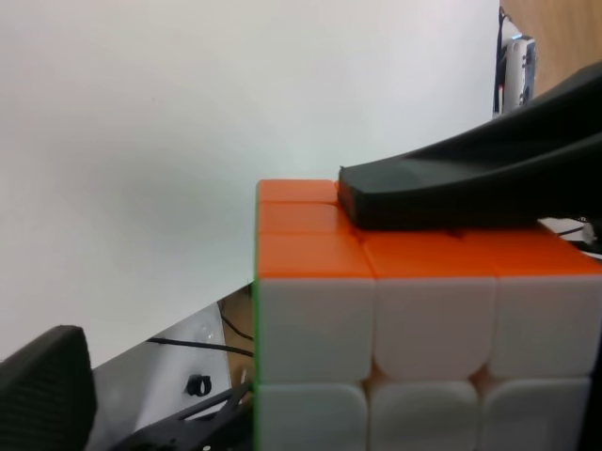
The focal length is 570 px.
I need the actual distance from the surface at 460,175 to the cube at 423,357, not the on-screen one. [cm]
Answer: A string stretched from the surface at 460,175 to the cube at 423,357 would measure 3.3 cm.
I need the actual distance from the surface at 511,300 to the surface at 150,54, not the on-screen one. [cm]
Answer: A string stretched from the surface at 511,300 to the surface at 150,54 would measure 31.6 cm.
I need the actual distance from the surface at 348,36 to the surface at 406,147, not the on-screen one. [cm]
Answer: A string stretched from the surface at 348,36 to the surface at 406,147 would measure 16.1 cm.
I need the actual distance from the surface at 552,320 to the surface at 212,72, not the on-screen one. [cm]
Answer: A string stretched from the surface at 552,320 to the surface at 212,72 would measure 34.2 cm.
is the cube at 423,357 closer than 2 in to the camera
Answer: No.
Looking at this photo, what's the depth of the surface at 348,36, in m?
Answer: The distance from the camera to the surface at 348,36 is 0.506 m.
